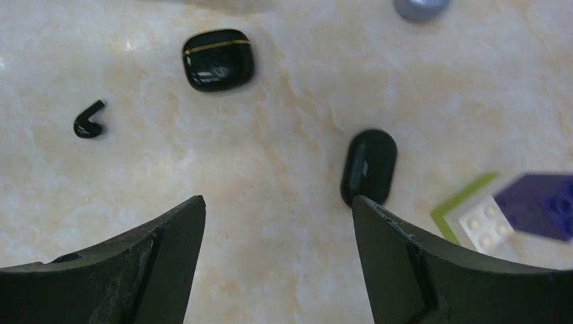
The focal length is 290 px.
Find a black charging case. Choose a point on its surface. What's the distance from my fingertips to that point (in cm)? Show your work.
Where the fingertips would meet: at (278, 204), depth ≈ 14.9 cm
Black charging case: at (218, 59), depth ≈ 21.3 cm
Forward = object depth - fingertip depth = 21.3 - 14.9 = 6.4 cm
Right of the fingertips ≈ -4.6 cm
Down from the fingertips ≈ -9.7 cm
Total distance = sqrt(forward^2 + right^2 + down^2) = sqrt(6.4^2 + (-4.6)^2 + (-9.7)^2) = 12.5 cm
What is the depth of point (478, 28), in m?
0.257
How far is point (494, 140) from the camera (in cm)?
25.6
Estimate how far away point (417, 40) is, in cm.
25.2
